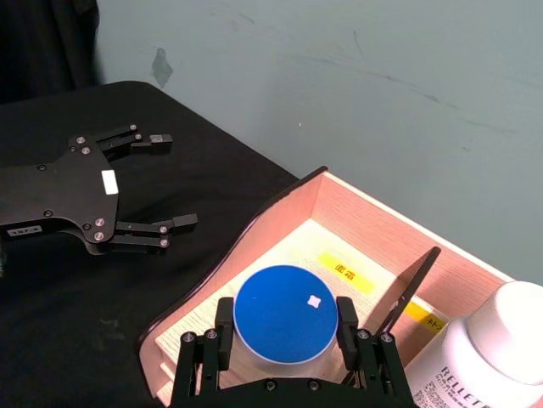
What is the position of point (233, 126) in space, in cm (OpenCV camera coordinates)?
(-6.1, -13.2, 56.9)

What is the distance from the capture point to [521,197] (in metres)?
0.32

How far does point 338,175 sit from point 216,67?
264mm

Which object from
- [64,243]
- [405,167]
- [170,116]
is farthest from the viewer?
[170,116]

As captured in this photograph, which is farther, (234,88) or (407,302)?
(234,88)

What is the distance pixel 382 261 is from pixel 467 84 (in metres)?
0.19

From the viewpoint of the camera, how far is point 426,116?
0.35 metres

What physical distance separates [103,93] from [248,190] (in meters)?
0.38

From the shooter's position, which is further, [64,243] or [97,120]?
[97,120]

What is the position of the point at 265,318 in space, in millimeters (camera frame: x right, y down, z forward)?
(-2, 51, 148)

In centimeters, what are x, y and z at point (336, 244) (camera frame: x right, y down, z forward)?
(5.9, 3.6, 29.7)

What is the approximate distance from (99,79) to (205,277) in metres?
0.82

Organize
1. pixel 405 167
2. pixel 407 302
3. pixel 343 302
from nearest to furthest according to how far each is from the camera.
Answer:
pixel 343 302 → pixel 407 302 → pixel 405 167

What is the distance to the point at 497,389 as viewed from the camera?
14.0cm

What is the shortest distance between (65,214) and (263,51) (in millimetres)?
349

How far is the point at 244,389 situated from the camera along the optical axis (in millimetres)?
103

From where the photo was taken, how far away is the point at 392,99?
0.37 m

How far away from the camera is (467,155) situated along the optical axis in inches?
13.41

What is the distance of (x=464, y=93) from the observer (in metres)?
0.32

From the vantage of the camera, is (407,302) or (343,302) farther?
(407,302)

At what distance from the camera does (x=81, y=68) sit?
0.74 metres

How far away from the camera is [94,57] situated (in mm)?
807

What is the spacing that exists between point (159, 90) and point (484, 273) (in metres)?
0.64
